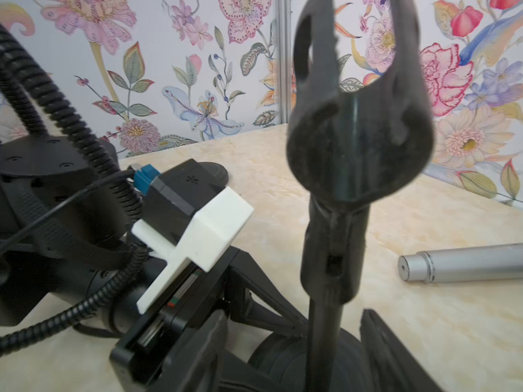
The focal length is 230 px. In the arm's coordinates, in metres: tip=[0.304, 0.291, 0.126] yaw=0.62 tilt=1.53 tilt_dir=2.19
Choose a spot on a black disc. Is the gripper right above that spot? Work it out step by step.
Black disc: at (277, 364)
Where the gripper would land: (295, 326)
Offset right in the picture ≈ -0.011 m
Offset up in the picture ≈ 0.030 m, after correcting for the viewing angle (in raw pixels, the point is below the landing spot)
Picture right, in the arm's axes = (cos(yaw), sin(yaw)) = (cos(0.62), sin(0.62)) = (0.814, 0.581)
Picture up, in the arm's axes = (-sin(yaw), cos(yaw)) = (-0.581, 0.814)
Move = offset right × picture right + offset up × picture up = -0.011 × (0.814, 0.581) + 0.030 × (-0.581, 0.814) = (-0.026, 0.018) m
New position = tip + move = (0.304, 0.291) + (-0.026, 0.018) = (0.278, 0.309) m
Length of the move = √((-0.026)² + 0.018²) = 0.032 m
Lined up (within 0.02 m)? 0.032 ≥ 0.02, so no
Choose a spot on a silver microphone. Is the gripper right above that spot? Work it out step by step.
Silver microphone: at (445, 267)
Where the gripper would land: (295, 326)
Offset right in the picture ≈ 0.160 m
Offset up in the picture ≈ 0.121 m
Picture right, in the arm's axes = (cos(yaw), sin(yaw)) = (cos(0.62), sin(0.62)) = (0.814, 0.581)
Picture up, in the arm's axes = (-sin(yaw), cos(yaw)) = (-0.581, 0.814)
Move = offset right × picture right + offset up × picture up = 0.160 × (0.814, 0.581) + 0.121 × (-0.581, 0.814) = (0.060, 0.191) m
New position = tip + move = (0.304, 0.291) + (0.060, 0.191) = (0.364, 0.482) m
Length of the move = √(0.060² + 0.191²) = 0.200 m
Lined up (within 0.02 m)? 0.200 ≥ 0.02, so no
